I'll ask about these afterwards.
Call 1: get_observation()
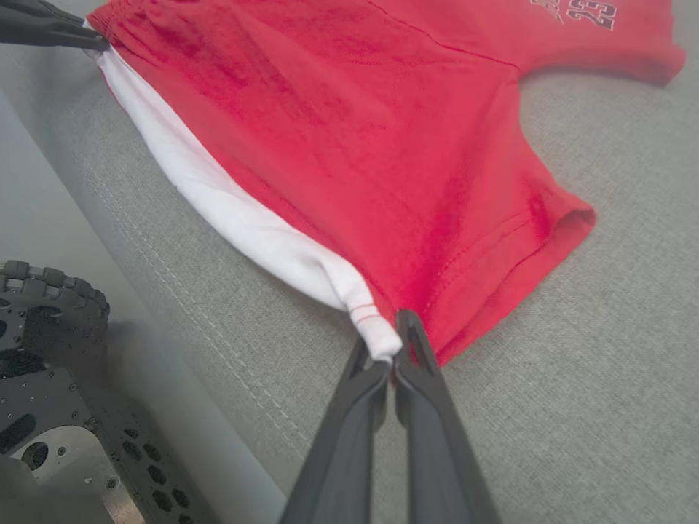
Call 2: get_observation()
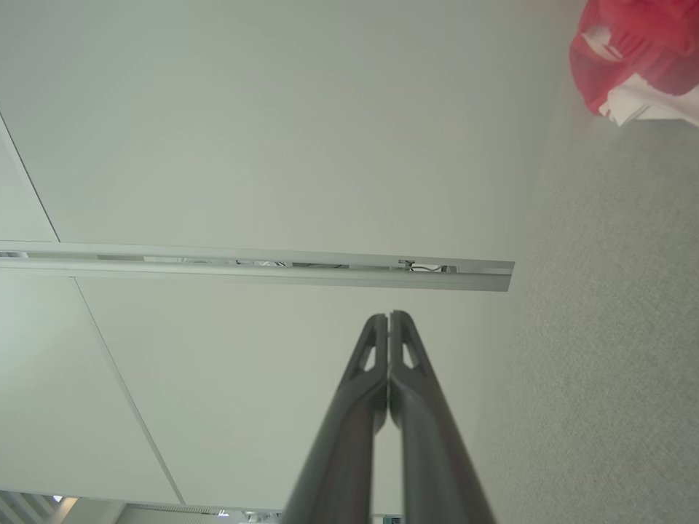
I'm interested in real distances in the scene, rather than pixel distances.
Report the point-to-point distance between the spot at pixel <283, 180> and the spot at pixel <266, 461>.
From the spot at pixel <283, 180> to the spot at pixel <266, 461> it is 822 millimeters.
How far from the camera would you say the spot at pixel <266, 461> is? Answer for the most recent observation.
The range from the camera to the spot at pixel <266, 461> is 1037 millimeters.
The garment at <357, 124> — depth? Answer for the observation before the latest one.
From the lens, the garment at <357, 124> is about 185 millimeters away.
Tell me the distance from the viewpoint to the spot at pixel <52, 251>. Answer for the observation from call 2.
Measured from the camera, the spot at pixel <52, 251> is 816 millimeters away.
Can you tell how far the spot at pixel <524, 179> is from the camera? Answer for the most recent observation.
From the lens, the spot at pixel <524, 179> is about 637 millimeters away.
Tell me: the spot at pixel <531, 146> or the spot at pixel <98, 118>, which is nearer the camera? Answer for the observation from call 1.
Between the spot at pixel <98, 118> and the spot at pixel <531, 146>, the nearer to the camera turns out to be the spot at pixel <531, 146>.
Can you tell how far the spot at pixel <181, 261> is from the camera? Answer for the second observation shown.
The z-distance from the camera to the spot at pixel <181, 261> is 796 millimeters.
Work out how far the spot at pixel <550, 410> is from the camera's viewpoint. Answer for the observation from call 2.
The spot at pixel <550, 410> lies at roughly 279 millimeters from the camera.
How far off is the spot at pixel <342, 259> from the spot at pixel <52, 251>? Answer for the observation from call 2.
The distance separating the spot at pixel <52, 251> and the spot at pixel <342, 259> is roughly 619 millimeters.
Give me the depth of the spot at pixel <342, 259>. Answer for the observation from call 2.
Seen from the camera, the spot at pixel <342, 259> lies at a depth of 749 millimeters.
